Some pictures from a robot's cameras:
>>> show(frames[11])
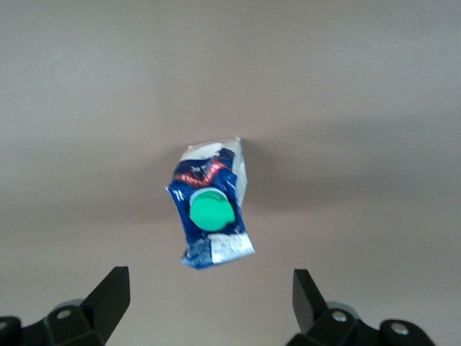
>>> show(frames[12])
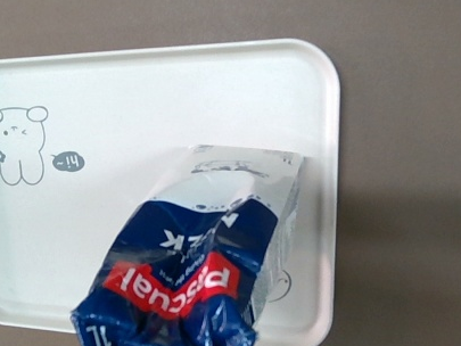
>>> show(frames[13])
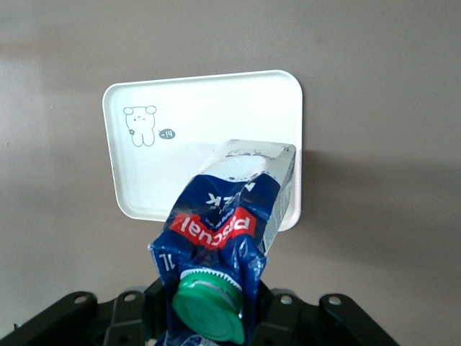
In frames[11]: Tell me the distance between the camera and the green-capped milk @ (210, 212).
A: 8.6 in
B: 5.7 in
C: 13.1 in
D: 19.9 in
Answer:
A
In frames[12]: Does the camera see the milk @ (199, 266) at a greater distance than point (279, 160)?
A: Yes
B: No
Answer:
B
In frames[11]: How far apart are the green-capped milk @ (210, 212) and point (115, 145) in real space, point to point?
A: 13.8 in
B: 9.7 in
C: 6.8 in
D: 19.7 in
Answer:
B
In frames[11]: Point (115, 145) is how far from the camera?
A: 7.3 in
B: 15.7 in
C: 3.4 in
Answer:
B
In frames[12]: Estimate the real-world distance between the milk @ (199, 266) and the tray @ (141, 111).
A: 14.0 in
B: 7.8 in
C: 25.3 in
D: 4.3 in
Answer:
B
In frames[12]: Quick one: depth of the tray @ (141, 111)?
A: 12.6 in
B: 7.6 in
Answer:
A
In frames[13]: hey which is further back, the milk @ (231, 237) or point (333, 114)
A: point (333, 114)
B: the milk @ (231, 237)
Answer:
A
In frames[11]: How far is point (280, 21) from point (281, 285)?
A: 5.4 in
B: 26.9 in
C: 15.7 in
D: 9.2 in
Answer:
C
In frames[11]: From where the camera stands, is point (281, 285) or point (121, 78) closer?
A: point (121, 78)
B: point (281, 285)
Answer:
A
